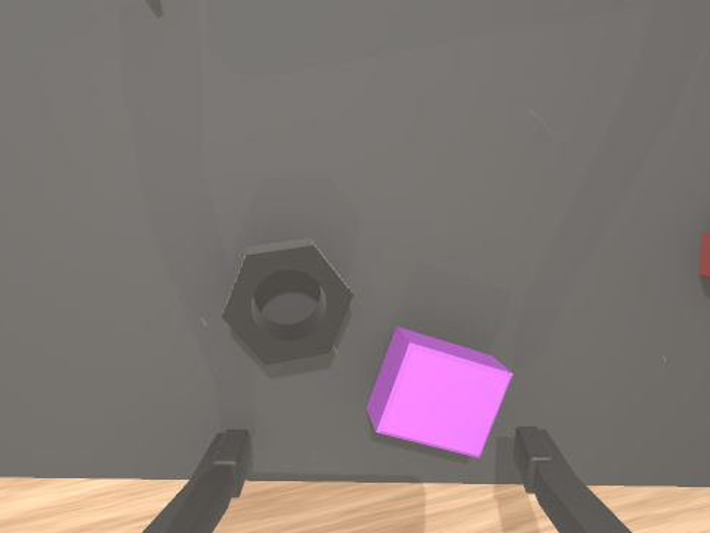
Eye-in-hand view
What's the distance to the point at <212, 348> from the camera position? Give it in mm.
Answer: 166
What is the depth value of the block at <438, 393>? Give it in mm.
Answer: 159
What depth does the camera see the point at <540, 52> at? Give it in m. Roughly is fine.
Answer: 0.17
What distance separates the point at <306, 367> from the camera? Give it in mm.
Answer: 172
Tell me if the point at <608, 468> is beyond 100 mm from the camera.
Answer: yes
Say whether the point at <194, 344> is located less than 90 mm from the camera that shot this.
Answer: no
